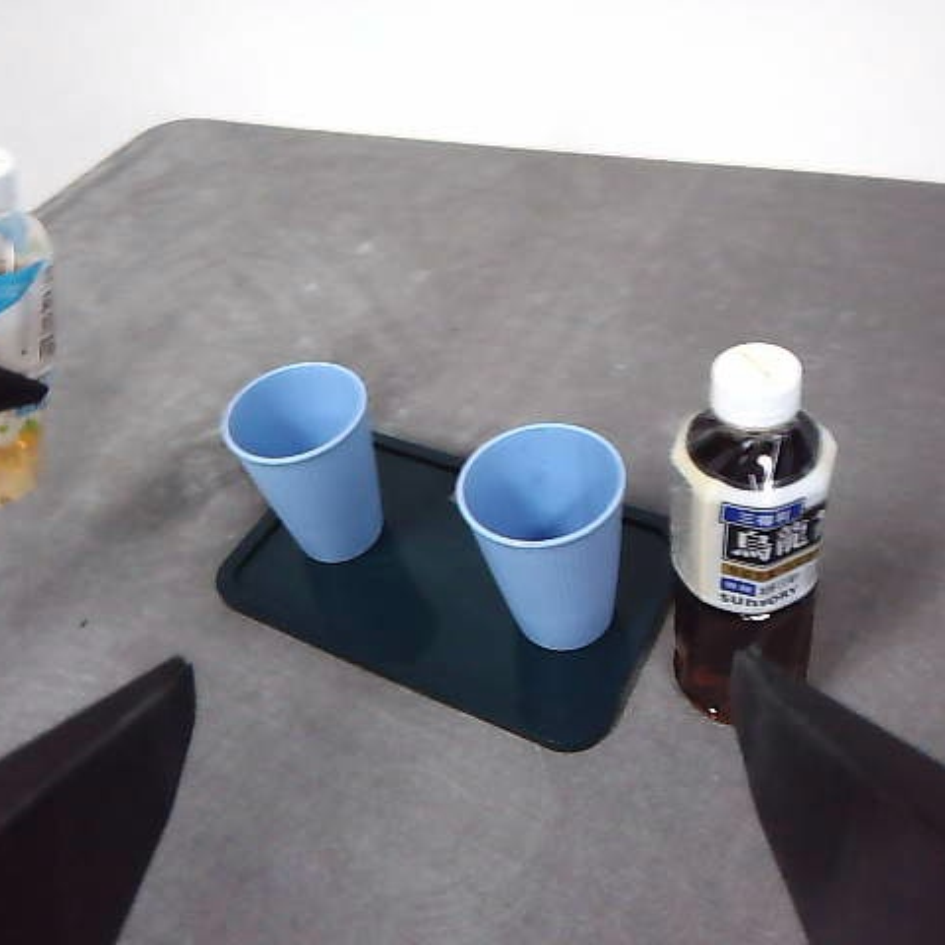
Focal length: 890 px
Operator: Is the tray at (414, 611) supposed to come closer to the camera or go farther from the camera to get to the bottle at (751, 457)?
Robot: closer
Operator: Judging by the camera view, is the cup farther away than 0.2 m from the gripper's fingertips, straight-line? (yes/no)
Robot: Yes
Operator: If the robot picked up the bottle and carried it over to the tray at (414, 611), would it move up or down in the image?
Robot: down
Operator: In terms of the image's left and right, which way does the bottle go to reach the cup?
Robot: left
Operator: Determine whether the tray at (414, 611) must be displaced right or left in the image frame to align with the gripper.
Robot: right
